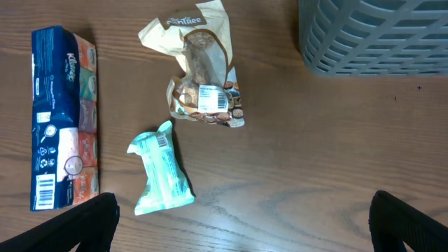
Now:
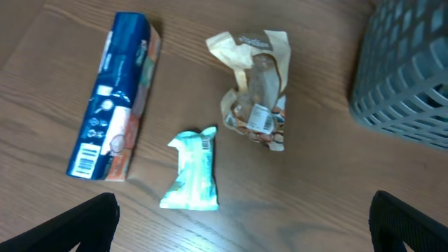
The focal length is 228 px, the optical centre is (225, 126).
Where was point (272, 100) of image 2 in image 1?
[221, 76]
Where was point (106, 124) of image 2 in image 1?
[55, 151]
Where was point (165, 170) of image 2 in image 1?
[135, 176]
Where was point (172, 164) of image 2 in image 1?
[140, 169]
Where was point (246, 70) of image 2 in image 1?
[183, 53]
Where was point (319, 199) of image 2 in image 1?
[294, 163]
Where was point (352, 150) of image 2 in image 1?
[317, 104]
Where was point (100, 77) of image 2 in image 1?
[35, 104]
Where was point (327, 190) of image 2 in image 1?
[300, 152]
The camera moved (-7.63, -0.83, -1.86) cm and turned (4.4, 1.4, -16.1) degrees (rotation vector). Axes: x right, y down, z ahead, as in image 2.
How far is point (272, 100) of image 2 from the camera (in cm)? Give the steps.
Match in image 1: (221, 76)
Lens distortion: small
With the camera's turn undone = (221, 76) rotated by (-4.4, -1.4, 16.1) degrees = (227, 94)
Parallax in x = 227 - 272 = -45 px
Pixels from centre = 227 - 225 = 2 px
Depth = (focal length · move right - pixels from centre · move ahead) / parallax = (228 · (-7.63) - 2 · (-1.86)) / (-45) = (-1739.64 - (-3.72)) / (-45) = -1735.92 / (-45) = 38.6 cm
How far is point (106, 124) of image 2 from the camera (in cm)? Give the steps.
Match in image 1: (55, 151)
Lens distortion: small
With the camera's turn undone = (55, 151) rotated by (-4.4, -1.4, 16.1) degrees = (43, 119)
Parallax in x = 43 - 106 = -63 px
Pixels from centre = 43 - 225 = -182 px
Depth = (focal length · move right - pixels from centre · move ahead) / parallax = (228 · (-7.63) - (-182) · (-1.86)) / (-63) = (-1739.64 - 338.52) / (-63) = -2078.16 / (-63) = 33.0 cm
